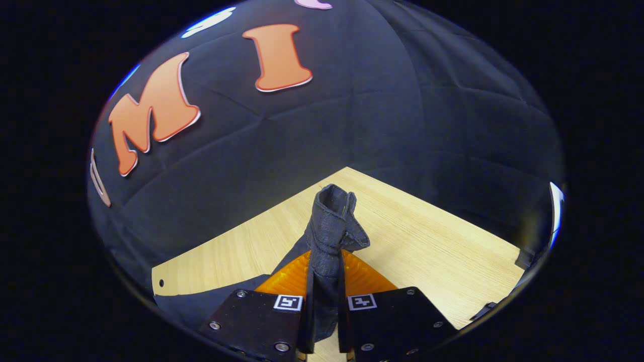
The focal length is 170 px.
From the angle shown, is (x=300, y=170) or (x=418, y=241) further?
(x=300, y=170)

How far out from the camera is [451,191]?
1.730 ft

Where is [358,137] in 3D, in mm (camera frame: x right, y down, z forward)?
(122, -185, 516)

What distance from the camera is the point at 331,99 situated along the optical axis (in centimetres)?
41.4

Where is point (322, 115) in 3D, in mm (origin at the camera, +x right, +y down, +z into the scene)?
(-2, -227, 430)

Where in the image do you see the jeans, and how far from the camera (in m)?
[329, 227], 0.130 m

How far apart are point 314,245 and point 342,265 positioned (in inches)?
1.29

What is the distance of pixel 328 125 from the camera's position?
1.495 feet

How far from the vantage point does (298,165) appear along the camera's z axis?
1.574ft

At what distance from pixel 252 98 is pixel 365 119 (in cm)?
35.7

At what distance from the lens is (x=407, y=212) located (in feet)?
1.00

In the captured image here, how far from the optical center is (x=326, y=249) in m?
0.13

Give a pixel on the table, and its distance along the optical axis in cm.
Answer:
(443,252), 19.7 cm

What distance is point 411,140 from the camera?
1.786 ft

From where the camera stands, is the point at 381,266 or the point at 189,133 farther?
the point at 189,133

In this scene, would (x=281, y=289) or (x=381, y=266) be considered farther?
(x=381, y=266)

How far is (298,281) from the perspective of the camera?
0.09 metres

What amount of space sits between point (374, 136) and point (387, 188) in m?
0.24

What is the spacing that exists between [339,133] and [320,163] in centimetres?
12.5
